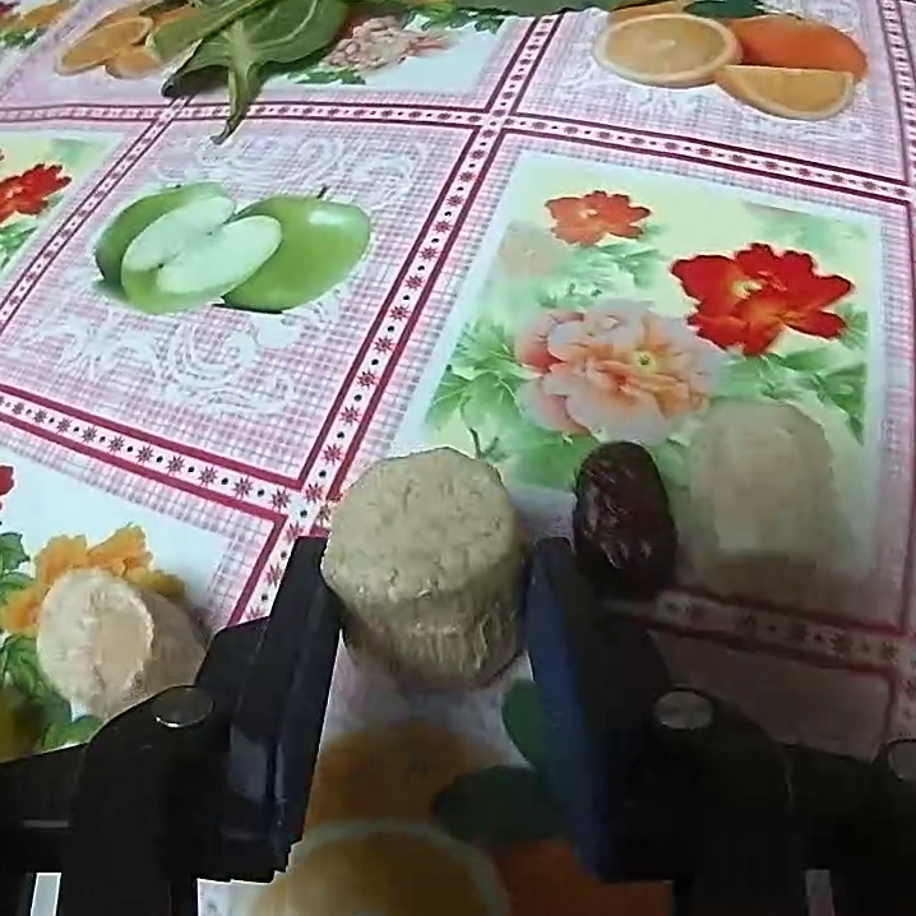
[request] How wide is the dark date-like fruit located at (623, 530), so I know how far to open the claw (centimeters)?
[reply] About 1.7cm across.
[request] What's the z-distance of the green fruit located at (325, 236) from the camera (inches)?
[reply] I'd say 7.9in.
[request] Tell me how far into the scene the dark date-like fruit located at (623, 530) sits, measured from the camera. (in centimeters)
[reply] I'd say 12.3cm.
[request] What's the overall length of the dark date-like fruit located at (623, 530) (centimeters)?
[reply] Roughly 2.6cm at its longest.
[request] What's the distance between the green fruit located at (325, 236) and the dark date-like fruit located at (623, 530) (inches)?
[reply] approx 4.4in
